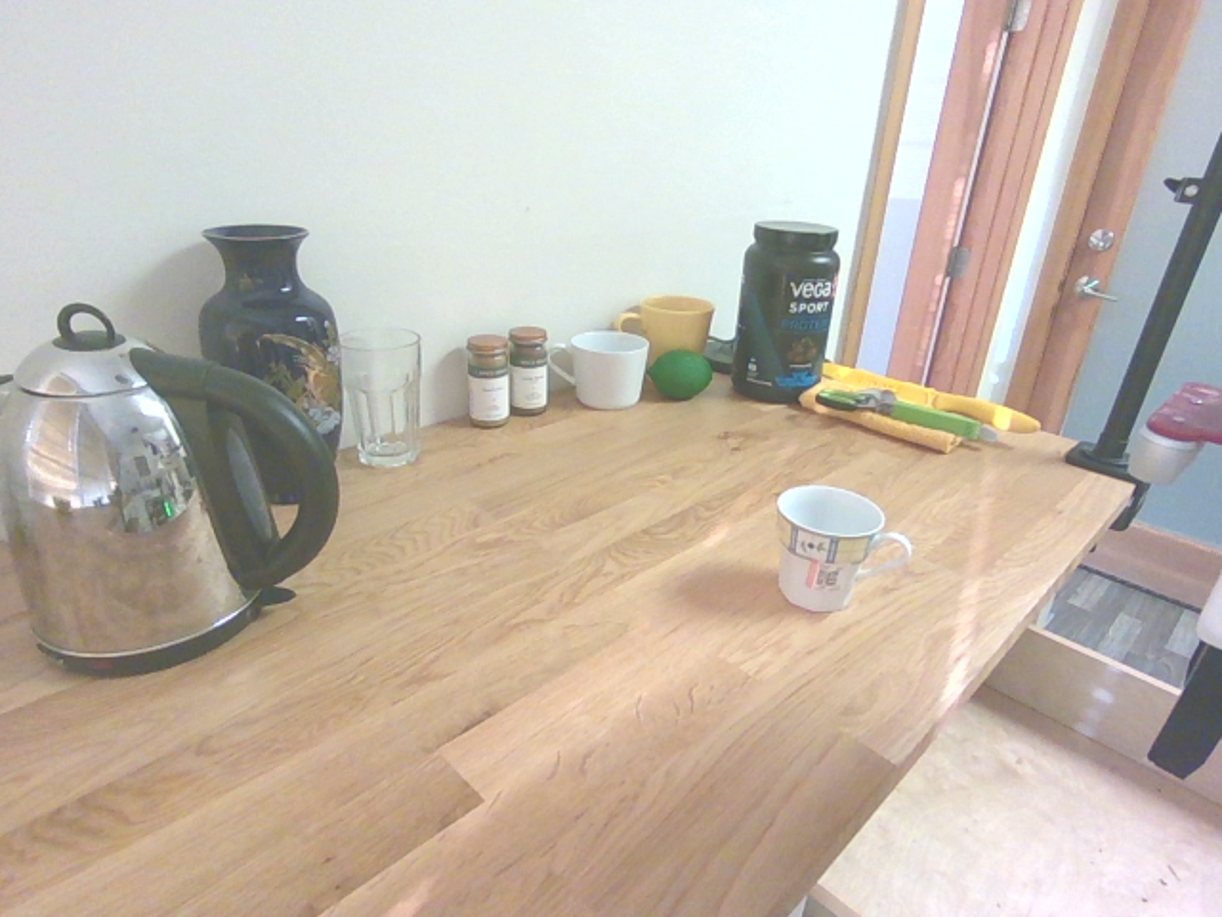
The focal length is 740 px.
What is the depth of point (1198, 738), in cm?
36.7
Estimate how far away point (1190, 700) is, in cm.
36.2
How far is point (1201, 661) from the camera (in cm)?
35.0
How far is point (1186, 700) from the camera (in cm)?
36.3
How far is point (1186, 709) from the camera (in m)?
0.365
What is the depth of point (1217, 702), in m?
0.353
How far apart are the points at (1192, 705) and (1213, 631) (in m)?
0.080
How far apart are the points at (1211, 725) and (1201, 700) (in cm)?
1.4
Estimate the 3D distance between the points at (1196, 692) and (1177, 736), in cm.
3.2
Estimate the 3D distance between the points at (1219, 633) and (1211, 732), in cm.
9.1
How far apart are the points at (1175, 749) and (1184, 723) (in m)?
0.020
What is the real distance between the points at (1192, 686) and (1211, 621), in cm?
7.3
